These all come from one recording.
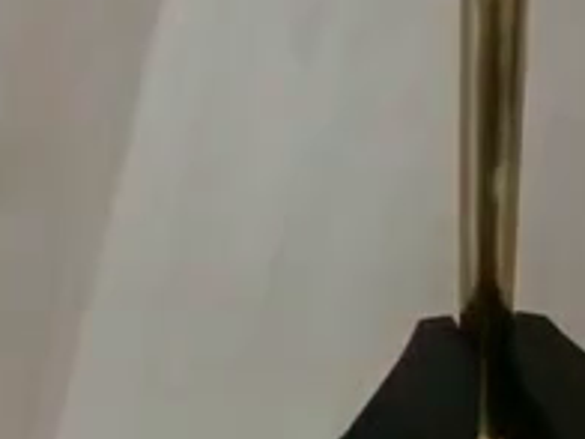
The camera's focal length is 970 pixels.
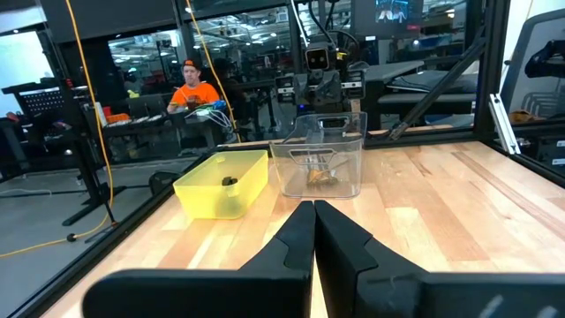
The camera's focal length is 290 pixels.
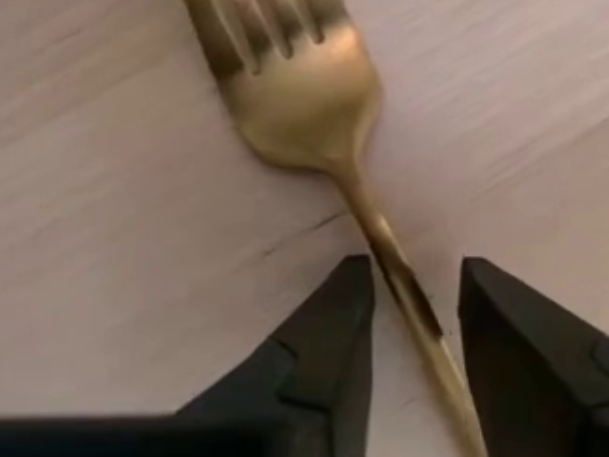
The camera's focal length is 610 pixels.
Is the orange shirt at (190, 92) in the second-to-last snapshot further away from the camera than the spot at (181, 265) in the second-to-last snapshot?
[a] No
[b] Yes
b
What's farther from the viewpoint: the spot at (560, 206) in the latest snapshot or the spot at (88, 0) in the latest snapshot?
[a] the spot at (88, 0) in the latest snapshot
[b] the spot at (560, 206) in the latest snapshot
b
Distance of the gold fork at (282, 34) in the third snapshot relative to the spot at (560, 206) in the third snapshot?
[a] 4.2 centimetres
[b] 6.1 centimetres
b
